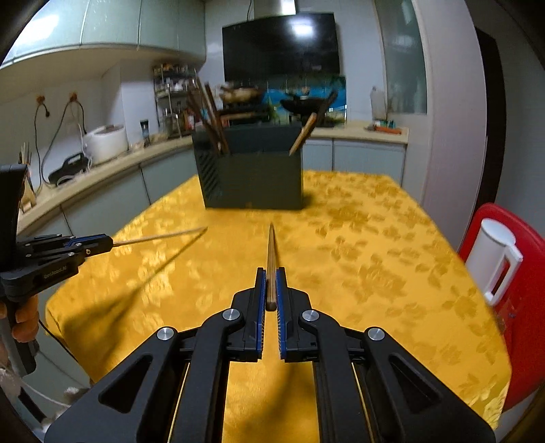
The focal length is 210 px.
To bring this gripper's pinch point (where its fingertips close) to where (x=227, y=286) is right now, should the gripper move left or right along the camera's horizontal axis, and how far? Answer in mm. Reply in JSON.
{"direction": "left", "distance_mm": 53}

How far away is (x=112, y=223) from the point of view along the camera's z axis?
2.220ft

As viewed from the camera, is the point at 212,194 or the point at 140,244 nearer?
the point at 140,244

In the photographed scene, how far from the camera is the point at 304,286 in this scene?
9.17 inches

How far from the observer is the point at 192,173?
118.5 cm

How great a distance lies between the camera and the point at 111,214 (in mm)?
672

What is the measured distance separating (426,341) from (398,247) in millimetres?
162

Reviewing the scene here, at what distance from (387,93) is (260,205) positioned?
1.40 meters

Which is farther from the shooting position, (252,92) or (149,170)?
(252,92)

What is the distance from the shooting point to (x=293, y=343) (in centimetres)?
6.6

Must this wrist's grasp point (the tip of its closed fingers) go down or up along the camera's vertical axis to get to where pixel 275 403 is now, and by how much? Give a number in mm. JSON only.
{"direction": "down", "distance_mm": 102}

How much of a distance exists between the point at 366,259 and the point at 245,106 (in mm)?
1193

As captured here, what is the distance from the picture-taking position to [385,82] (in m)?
1.07

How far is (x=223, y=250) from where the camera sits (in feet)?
1.00

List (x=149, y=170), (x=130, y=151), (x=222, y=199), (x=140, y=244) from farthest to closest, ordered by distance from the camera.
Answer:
(x=130, y=151), (x=149, y=170), (x=222, y=199), (x=140, y=244)

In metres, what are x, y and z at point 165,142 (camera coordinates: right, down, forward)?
(-0.612, -0.469, 1.043)

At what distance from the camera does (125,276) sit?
10.01 inches

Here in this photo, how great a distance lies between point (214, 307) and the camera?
0.694 feet

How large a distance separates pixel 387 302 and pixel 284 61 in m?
1.50

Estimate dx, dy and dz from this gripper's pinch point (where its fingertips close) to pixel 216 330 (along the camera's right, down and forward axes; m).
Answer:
(-0.021, 0.002, -0.062)

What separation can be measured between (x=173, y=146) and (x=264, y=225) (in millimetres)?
878

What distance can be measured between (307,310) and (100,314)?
27.2cm

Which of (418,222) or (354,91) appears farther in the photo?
(354,91)

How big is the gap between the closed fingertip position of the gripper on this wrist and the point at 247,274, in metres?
0.13

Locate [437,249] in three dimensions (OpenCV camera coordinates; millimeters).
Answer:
(266, 41, 256)

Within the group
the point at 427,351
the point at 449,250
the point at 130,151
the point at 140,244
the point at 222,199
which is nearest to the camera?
the point at 427,351

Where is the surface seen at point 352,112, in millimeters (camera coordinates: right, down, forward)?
(590, -805, 1278)
